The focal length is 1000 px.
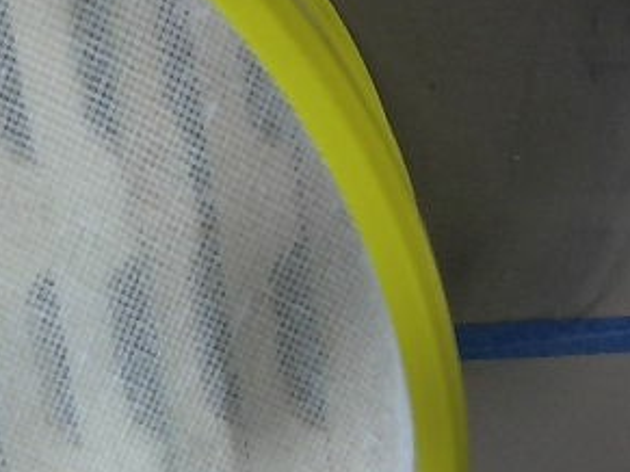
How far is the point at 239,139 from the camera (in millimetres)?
154

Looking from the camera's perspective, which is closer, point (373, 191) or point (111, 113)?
point (373, 191)

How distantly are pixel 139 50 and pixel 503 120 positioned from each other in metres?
0.116

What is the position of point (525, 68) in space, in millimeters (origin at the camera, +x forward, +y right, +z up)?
(238, 50, 40)

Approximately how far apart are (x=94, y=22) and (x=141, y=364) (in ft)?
0.189

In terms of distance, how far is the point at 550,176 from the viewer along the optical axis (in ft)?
0.807

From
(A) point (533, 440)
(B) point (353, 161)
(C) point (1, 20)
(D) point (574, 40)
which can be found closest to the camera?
(B) point (353, 161)

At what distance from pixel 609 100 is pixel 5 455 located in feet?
0.515

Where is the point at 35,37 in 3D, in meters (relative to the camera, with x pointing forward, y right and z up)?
(0.153, -0.043, 0.031)

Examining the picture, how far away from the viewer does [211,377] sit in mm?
169

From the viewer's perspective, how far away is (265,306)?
16.3 cm

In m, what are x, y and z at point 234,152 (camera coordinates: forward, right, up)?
(0.155, -0.012, 0.013)

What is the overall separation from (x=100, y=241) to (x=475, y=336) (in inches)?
4.87

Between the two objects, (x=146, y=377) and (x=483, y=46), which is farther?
(x=483, y=46)

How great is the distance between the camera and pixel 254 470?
0.172m

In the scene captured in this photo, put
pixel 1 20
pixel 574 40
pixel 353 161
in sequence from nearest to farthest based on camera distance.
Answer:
pixel 353 161 < pixel 1 20 < pixel 574 40

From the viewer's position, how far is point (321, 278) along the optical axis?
0.160 metres

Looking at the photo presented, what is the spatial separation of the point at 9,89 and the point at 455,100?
0.118 meters

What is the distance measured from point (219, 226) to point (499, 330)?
11.8cm

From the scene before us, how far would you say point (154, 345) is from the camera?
0.169m

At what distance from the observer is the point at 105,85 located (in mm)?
155

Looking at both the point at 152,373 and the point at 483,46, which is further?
the point at 483,46

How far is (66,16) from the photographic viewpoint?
0.496 feet
